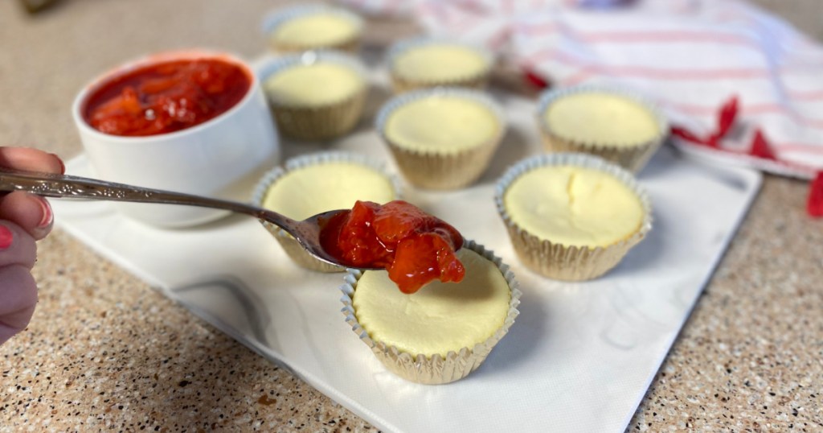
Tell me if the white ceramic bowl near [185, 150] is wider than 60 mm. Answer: Yes
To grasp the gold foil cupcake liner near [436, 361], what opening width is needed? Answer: 58 mm
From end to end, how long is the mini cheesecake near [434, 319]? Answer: 66 mm
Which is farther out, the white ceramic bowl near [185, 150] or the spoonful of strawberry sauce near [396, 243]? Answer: The white ceramic bowl
